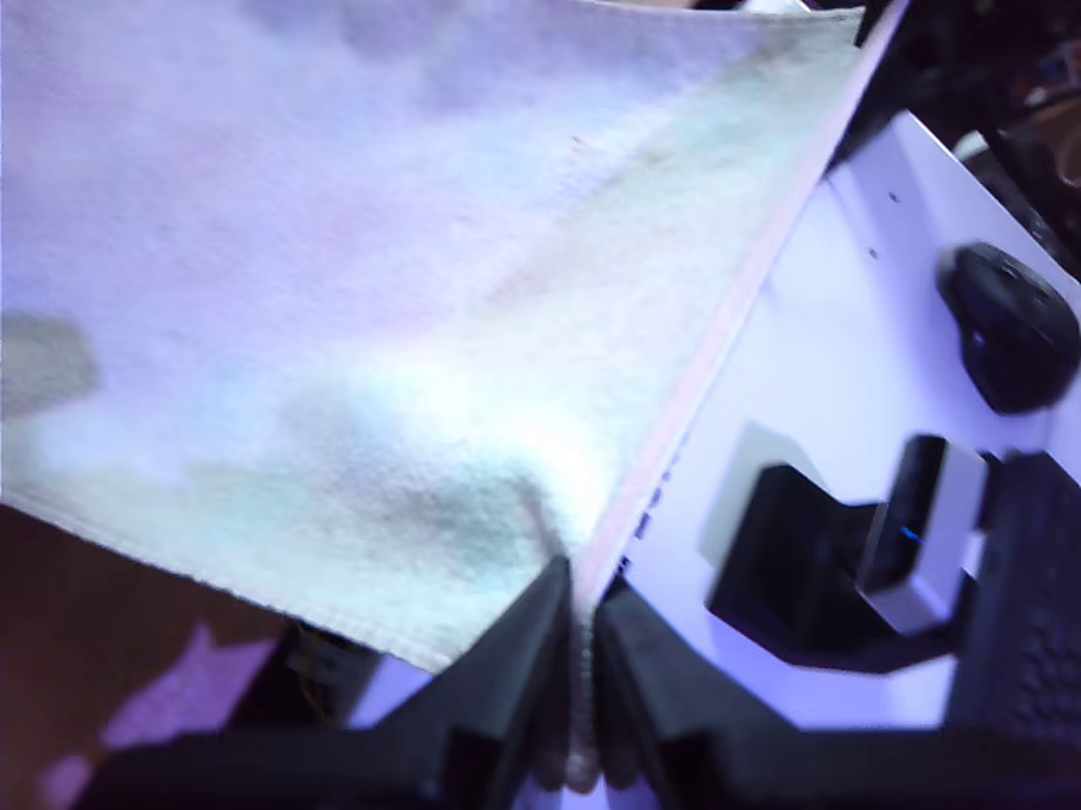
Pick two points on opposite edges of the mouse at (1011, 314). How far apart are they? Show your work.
Real span ≈ 11.4 cm
Edges: (989, 245), (1042, 407)
Span in pixels = sqrt((1042 - 989)^2 + (407 - 245)^2) = 170 px
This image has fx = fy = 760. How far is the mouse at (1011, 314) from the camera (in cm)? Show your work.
Depth = focal length * real span / span in pixels = 760 * 11.4 / 170 = 51.0 cm
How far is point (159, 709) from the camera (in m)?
0.25
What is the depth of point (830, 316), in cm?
45.2
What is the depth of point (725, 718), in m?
0.08
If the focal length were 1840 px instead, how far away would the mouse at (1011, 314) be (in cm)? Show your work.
Depth = focal length * real span / span in pixels = 1840 * 11.4 / 170 = 123.4 cm
